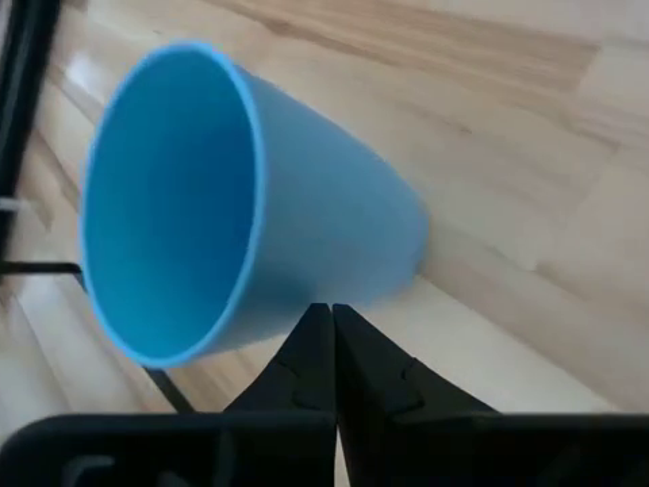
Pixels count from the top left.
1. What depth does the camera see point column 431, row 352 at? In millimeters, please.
Roughly 172 millimeters.
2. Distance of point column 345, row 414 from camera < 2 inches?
no
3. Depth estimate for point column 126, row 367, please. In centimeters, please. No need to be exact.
About 30 centimeters.
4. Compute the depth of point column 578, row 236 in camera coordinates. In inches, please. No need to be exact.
About 6 inches from the camera.
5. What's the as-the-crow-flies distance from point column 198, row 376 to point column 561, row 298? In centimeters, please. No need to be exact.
Just about 19 centimeters.
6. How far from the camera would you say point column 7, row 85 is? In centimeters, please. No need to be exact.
Somewhere near 41 centimeters.
